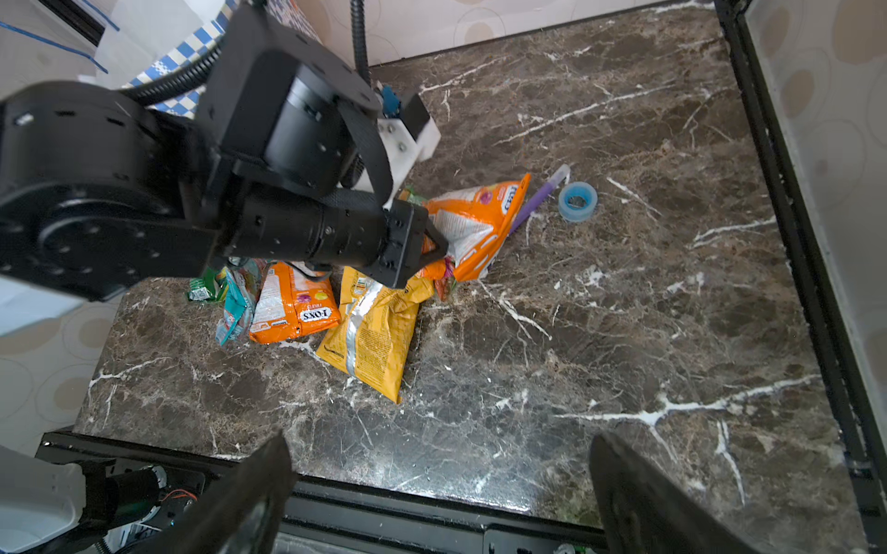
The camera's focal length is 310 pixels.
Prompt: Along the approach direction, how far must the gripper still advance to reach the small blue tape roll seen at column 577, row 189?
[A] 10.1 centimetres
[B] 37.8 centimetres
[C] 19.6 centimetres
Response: B

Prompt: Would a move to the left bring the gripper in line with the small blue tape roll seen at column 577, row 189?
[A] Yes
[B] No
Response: B

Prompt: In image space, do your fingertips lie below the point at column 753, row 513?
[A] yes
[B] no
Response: B

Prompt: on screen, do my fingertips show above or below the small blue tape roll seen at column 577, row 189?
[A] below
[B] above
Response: A

